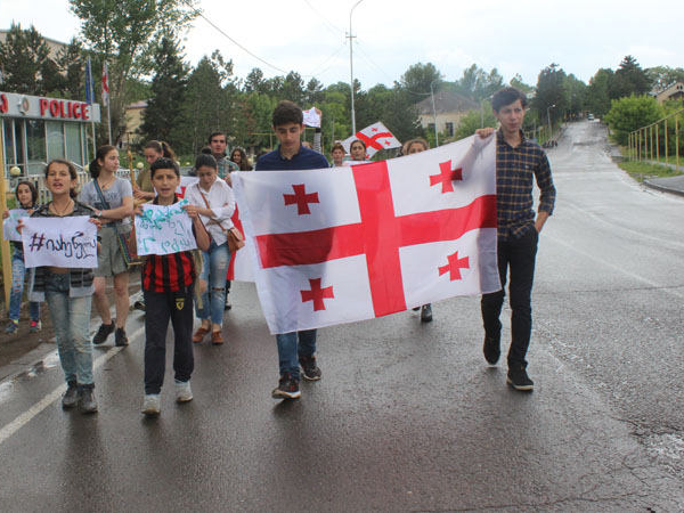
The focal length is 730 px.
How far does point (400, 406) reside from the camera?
5.02 metres

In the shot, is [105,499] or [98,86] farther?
[98,86]

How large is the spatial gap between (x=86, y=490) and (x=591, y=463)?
268 cm

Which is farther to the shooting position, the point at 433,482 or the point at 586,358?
the point at 586,358

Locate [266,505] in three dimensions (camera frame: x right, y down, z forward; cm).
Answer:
(-37, 122, 358)

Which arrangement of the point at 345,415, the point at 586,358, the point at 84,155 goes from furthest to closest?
the point at 84,155 → the point at 586,358 → the point at 345,415

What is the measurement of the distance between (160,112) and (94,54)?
37.2ft

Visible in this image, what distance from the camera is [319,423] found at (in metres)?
4.76

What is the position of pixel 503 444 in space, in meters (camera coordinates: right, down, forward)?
(0.93, 1.08, 4.24)

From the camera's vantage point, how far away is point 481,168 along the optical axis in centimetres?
560

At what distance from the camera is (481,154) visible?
221 inches

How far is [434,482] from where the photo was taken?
3.77 metres

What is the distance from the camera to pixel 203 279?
7.22m

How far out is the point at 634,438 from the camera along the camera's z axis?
422 cm

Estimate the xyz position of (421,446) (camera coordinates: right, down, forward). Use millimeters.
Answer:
(460, 1103, 4274)

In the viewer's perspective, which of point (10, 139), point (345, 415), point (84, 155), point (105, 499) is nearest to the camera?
point (105, 499)

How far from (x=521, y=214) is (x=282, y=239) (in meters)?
1.77

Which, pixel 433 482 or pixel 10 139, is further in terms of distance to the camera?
pixel 10 139

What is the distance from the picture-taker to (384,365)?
20.0ft

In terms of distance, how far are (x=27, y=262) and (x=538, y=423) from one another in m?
3.70

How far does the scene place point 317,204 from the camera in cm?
535

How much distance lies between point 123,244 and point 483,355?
364 centimetres

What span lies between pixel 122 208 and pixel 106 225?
1422 millimetres
